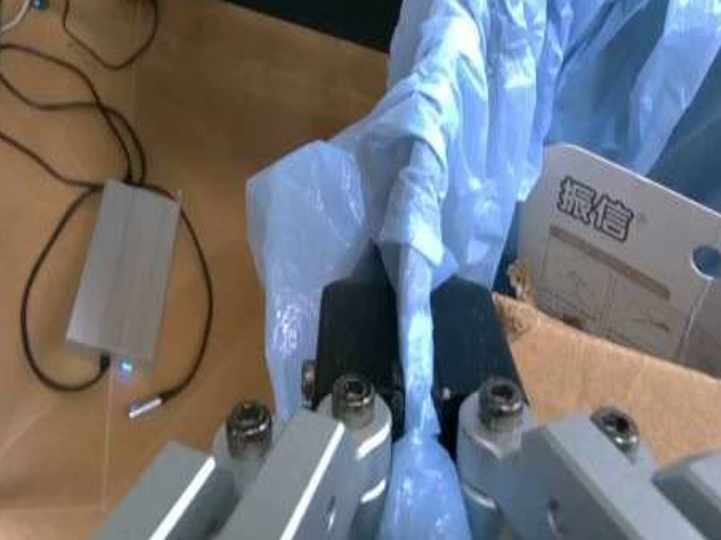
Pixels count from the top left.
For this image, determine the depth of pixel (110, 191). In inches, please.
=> 36.2 in
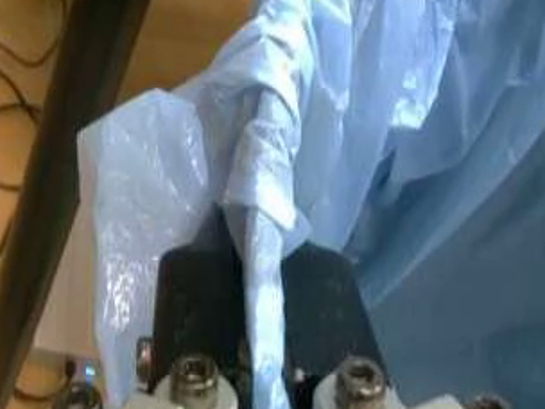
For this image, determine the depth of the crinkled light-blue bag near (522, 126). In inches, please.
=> 7.1 in
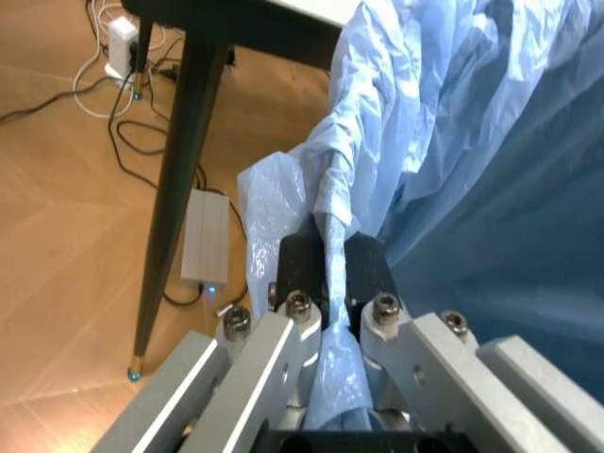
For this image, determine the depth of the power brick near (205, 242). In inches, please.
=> 36.7 in
